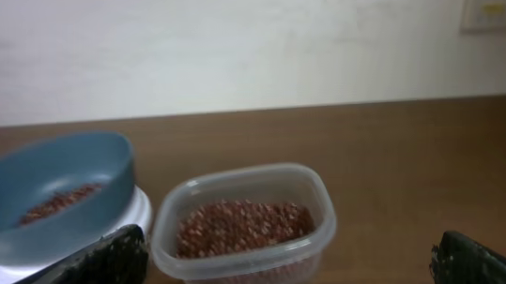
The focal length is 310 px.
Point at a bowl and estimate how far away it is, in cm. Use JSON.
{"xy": [255, 272], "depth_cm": 23.6}
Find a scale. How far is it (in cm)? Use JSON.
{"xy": [137, 216], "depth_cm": 34.6}
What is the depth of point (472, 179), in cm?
40.9
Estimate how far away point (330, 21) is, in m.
0.56
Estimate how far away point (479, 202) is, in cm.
37.0
